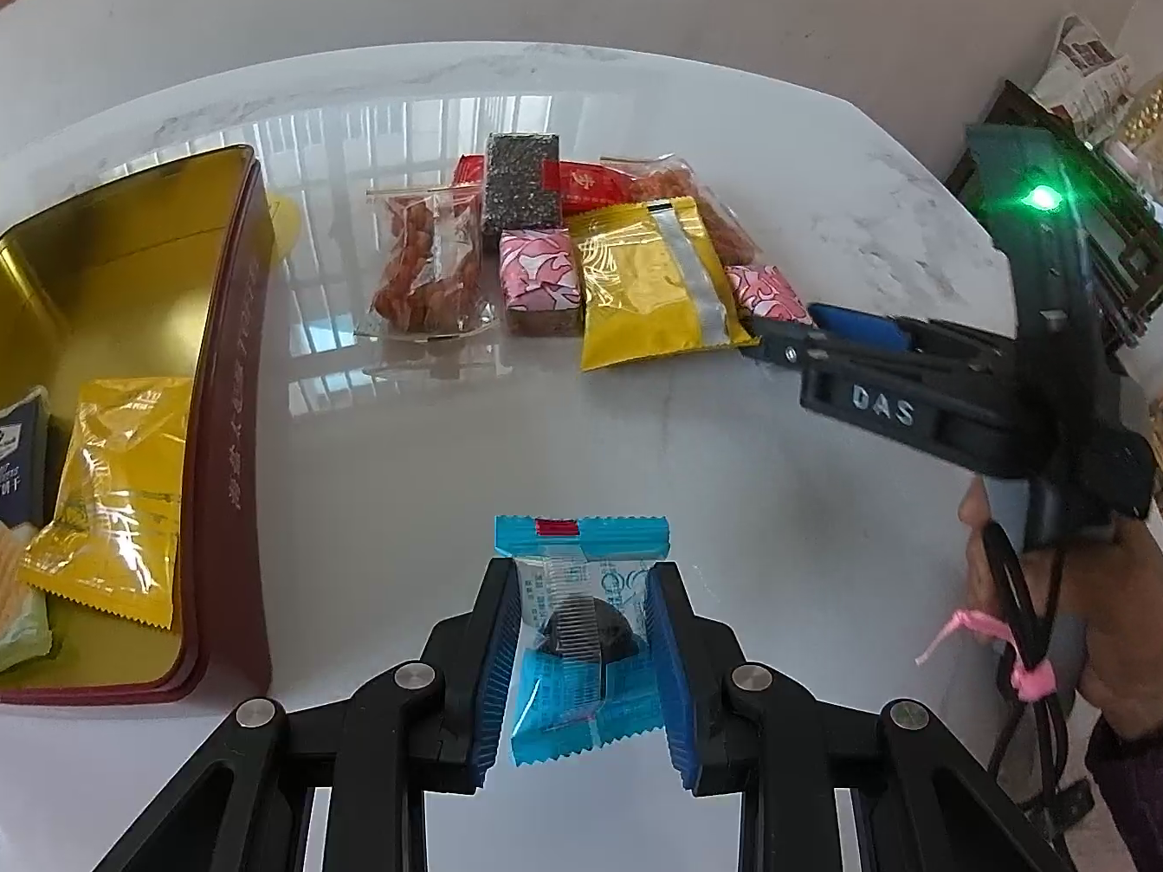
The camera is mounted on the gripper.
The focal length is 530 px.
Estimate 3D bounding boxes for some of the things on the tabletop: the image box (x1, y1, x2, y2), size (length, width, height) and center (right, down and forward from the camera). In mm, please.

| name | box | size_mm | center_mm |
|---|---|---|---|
| pink wrapped candy | [500, 229, 583, 335] | [43, 31, 27] | [-18, -64, 217] |

